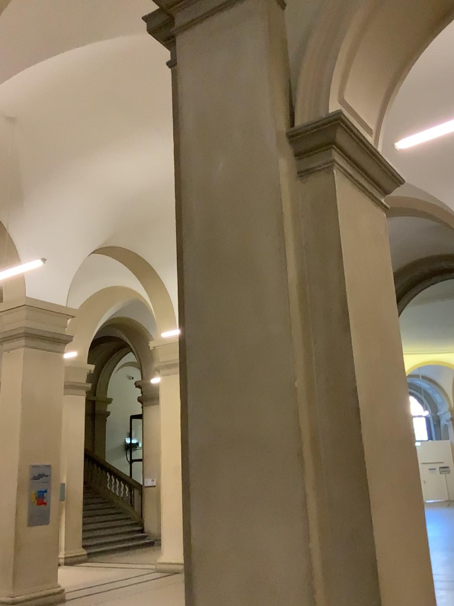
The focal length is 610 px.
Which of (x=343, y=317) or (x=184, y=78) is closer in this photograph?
(x=343, y=317)

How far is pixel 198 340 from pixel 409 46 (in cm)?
192

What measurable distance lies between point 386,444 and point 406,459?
19cm

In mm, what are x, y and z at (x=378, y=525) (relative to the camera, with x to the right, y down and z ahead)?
(579, 855, 2353)

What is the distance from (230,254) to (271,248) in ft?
0.67

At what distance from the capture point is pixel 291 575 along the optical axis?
7.35ft

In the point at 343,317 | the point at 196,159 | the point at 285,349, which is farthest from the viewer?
the point at 196,159

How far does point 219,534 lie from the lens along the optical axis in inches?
96.2

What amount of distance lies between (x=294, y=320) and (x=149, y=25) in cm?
201

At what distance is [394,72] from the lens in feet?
10.6

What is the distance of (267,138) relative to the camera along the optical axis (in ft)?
8.97

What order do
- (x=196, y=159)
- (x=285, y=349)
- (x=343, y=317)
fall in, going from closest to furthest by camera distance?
(x=285, y=349)
(x=343, y=317)
(x=196, y=159)

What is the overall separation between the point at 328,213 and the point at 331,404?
2.67 feet

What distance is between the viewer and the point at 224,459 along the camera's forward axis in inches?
98.4

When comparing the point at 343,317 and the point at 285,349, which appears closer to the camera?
the point at 285,349

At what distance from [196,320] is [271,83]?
115 cm

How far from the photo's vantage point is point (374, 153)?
10.3 ft

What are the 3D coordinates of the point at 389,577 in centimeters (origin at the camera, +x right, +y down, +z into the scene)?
(61, 104, 232)

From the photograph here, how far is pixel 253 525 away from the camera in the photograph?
92.9 inches

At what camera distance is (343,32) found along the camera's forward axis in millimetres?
2820

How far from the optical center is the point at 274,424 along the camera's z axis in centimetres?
240

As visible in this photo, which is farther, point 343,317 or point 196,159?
point 196,159

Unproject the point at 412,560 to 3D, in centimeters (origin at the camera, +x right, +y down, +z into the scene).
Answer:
(77, 107, 256)
